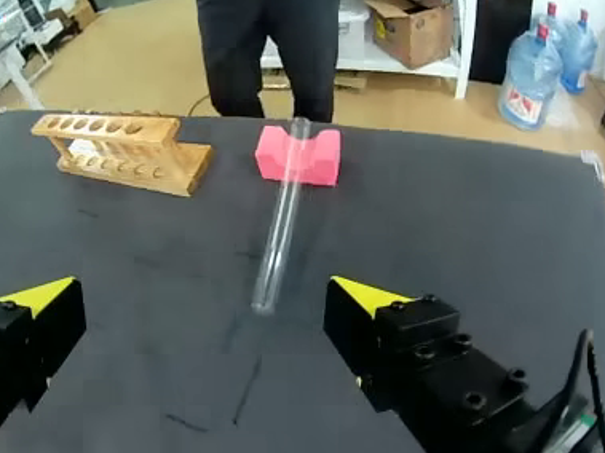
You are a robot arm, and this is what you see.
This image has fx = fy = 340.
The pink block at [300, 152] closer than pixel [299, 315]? no
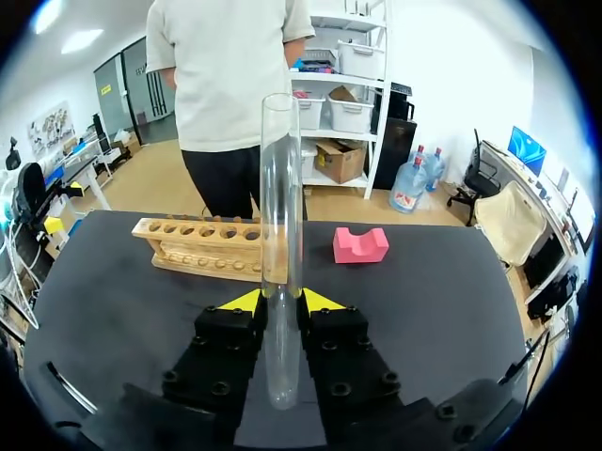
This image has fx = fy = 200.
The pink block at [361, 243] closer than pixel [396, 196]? yes
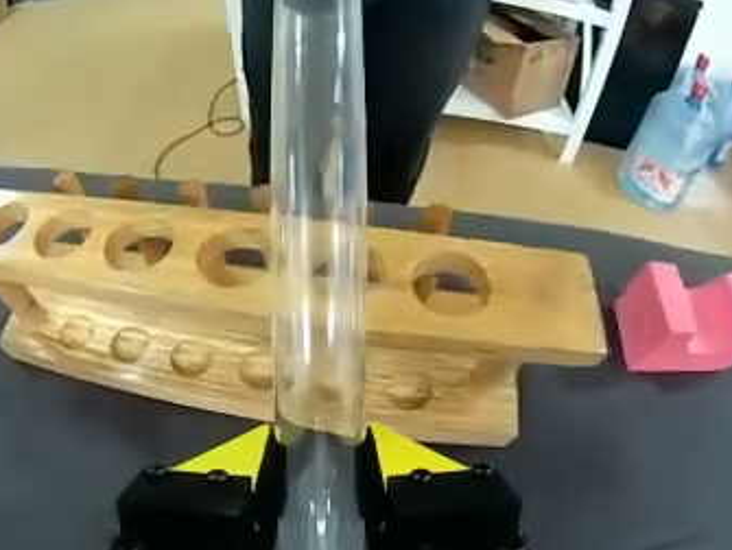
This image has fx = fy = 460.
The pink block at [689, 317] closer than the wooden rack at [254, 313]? no
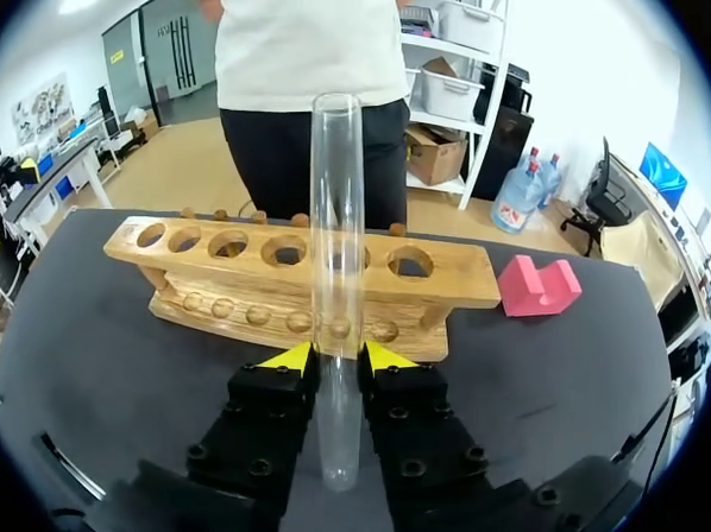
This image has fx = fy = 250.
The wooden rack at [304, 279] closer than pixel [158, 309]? yes
